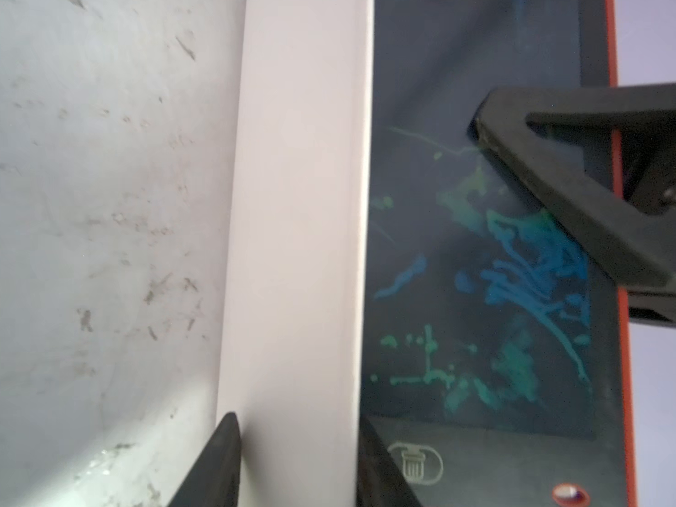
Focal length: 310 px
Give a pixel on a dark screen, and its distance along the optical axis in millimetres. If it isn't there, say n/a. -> column 485, row 280, 122 mm
